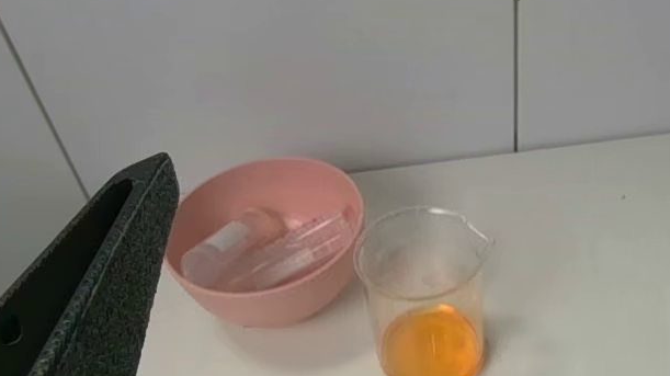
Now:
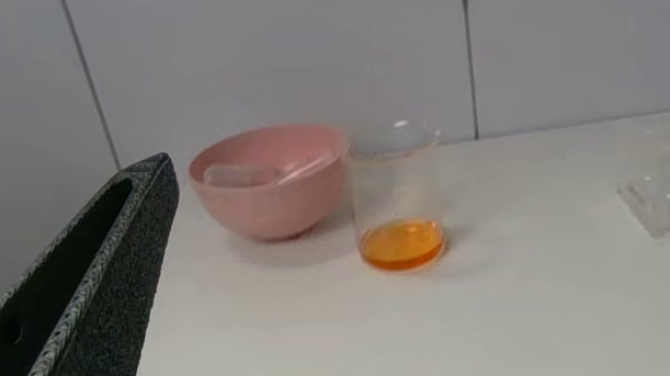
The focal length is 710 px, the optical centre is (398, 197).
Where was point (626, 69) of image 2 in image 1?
out of view
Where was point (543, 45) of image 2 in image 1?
[607, 49]
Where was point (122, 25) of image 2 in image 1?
[70, 29]
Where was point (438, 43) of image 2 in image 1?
[475, 47]
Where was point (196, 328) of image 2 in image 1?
out of view
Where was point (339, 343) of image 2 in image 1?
out of view
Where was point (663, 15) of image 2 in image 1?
out of view
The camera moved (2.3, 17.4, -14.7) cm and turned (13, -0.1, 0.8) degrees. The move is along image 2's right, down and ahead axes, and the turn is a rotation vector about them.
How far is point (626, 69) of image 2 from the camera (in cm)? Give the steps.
In image 1: out of view, so can't triangulate
Depth: about 78.0 cm
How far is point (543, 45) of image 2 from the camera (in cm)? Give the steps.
In image 1: (607, 49)
Lens distortion: small
With the camera's turn undone = (607, 49) rotated by (-13, 0.1, -0.8) degrees = (603, 209)
Parallax in y = 209 - 45 = 164 px
Pixels from centre = 209 - 197 = 12 px
Depth = (focal length * move down - pixels from centre * move ahead) / parallax = (710 * 17.4 - 12 * (-14.7)) / 164 = (12354 - (-176.4)) / 164 = 12530.4 / 164 = 76.4 cm
